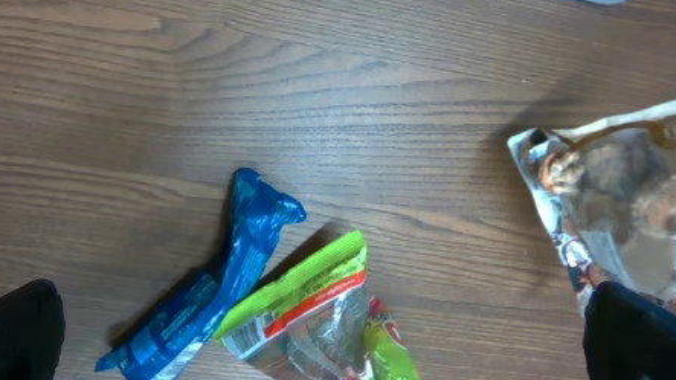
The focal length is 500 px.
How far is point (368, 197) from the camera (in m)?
0.412
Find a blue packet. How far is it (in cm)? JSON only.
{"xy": [156, 351], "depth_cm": 34.1}
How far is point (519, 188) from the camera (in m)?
0.436
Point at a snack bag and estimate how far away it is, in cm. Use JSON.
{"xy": [309, 330], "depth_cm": 34.5}
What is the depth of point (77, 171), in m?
0.372
